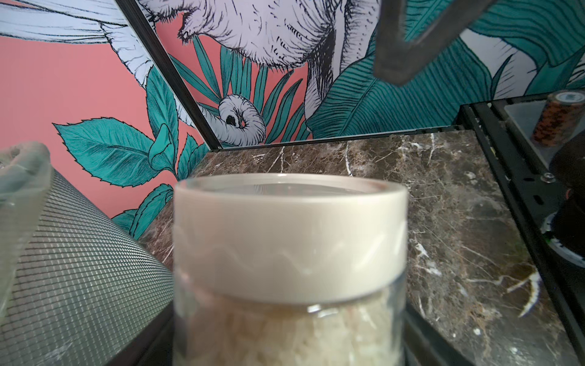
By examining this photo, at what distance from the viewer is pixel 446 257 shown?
26.7 cm

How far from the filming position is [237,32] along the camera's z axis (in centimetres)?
49.5

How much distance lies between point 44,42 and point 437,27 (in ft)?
2.19

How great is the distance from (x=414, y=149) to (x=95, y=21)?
2.508 feet

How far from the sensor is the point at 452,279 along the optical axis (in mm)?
250

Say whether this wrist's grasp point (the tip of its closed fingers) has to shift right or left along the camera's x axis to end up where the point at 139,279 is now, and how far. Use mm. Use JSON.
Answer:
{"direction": "left", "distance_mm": 149}

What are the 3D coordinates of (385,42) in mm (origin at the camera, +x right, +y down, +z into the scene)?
(37, -47, 77)

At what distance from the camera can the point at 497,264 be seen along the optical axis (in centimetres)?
24.6

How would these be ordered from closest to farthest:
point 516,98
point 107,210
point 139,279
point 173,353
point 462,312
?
point 173,353, point 139,279, point 462,312, point 516,98, point 107,210

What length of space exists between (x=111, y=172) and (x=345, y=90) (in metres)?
0.60

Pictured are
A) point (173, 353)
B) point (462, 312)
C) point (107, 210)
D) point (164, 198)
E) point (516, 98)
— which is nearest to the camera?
point (173, 353)

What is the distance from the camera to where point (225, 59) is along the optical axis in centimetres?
54.9

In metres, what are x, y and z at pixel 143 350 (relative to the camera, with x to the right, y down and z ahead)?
(-0.043, 0.048, 0.061)

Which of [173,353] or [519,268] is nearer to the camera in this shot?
[173,353]

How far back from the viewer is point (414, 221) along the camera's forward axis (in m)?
0.32

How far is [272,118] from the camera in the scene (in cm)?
63.0

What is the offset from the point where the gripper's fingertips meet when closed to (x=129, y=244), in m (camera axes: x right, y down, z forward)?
(-0.163, 0.014, 0.116)

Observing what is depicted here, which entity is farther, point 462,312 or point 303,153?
point 303,153

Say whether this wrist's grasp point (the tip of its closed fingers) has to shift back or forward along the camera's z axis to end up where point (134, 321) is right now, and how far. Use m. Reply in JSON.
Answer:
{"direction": "forward", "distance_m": 0.095}

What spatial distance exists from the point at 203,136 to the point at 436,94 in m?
0.70

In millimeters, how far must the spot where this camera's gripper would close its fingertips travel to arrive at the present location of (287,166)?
427

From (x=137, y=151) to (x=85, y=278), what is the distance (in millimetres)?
483

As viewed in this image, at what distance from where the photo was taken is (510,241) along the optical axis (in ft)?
0.84

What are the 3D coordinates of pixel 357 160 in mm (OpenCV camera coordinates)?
(152, -34, 443)

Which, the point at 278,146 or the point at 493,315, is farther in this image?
the point at 278,146

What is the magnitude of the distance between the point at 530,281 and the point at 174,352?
1.145 ft

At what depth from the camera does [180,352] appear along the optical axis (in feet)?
0.21
